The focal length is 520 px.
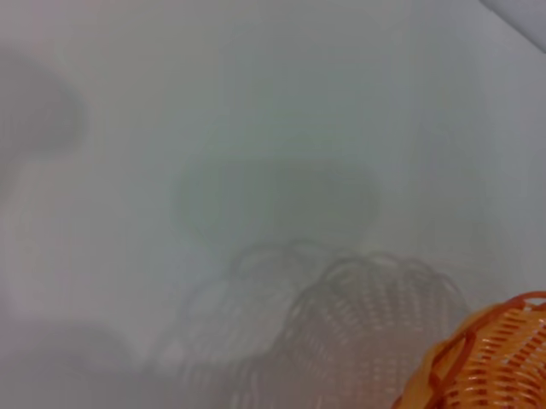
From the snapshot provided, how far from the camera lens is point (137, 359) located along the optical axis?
0.181 metres

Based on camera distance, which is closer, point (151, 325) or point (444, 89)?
point (151, 325)

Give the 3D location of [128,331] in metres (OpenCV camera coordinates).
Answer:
(-0.048, 0.043, 0.180)

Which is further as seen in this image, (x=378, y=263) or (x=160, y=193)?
(x=378, y=263)

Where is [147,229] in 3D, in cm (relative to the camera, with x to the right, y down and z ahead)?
(-4.4, 0.8, 18.9)

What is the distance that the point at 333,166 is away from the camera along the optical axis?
0.845 feet

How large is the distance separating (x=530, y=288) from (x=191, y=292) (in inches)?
10.72

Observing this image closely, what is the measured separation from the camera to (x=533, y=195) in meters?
0.395

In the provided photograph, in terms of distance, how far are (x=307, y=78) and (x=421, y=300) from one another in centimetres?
13.4

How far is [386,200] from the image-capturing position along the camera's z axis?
0.280m

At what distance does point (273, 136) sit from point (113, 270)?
0.095 meters

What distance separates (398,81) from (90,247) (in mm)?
207

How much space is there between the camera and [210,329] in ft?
0.654

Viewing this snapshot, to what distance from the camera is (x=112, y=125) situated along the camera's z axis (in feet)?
0.616

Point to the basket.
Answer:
(495, 358)

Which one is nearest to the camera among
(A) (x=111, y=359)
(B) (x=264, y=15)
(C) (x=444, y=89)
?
(A) (x=111, y=359)

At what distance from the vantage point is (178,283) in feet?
0.636

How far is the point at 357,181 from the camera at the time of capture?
0.267 m
